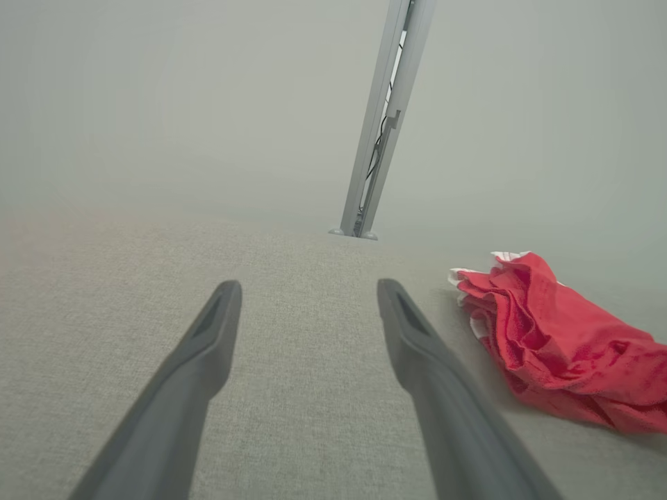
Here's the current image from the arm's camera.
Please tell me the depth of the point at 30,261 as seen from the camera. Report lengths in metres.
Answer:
About 0.282 m
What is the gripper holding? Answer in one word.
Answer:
Nothing
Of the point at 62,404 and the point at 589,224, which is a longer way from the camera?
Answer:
The point at 589,224
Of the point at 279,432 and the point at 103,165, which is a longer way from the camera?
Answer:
The point at 103,165
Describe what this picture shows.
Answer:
A gripper's two open fingers reach over a plain greyish surface, with a bunched red and white cloth to the right and a metal post standing behind.
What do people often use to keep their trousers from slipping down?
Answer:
A belt
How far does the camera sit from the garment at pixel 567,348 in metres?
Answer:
About 0.219 m
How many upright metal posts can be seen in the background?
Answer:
One
